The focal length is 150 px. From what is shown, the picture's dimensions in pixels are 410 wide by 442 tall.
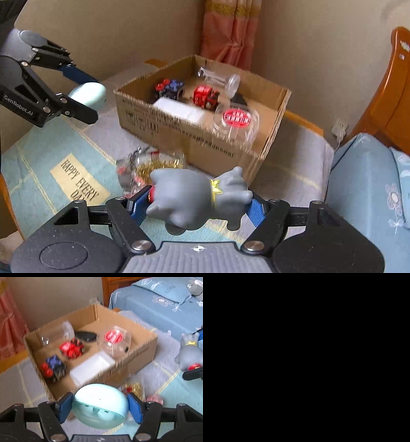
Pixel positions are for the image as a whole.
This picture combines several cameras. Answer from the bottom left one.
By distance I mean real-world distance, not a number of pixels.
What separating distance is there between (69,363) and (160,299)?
82.9cm

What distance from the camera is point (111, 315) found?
1.336ft

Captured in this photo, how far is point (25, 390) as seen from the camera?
313mm

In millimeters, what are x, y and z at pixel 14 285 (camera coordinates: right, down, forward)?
(-588, -500, 757)

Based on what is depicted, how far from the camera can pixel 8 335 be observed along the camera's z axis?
2.083 ft

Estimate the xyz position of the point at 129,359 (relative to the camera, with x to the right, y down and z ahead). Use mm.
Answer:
(53, 0, 270)

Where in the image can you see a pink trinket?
(154, 398)

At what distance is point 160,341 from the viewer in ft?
1.324

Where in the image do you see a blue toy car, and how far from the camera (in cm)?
(54, 366), 29.9 cm

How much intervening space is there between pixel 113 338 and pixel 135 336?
6.4 centimetres

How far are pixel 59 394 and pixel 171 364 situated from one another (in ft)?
0.899

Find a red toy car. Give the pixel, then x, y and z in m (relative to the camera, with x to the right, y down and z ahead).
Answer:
(72,349), at (-0.070, -0.025, 0.344)

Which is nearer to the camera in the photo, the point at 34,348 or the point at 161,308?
the point at 34,348

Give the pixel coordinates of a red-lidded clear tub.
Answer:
[115,339]

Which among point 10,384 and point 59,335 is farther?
point 59,335

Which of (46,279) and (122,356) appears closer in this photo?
(122,356)

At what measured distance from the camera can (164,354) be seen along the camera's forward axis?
1.201ft

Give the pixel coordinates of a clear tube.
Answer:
(63, 331)

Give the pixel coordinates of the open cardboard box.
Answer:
[141,349]

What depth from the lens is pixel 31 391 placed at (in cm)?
31.2

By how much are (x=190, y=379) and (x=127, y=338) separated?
0.180 m

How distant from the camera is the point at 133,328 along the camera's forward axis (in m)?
0.352

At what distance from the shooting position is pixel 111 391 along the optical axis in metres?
0.132
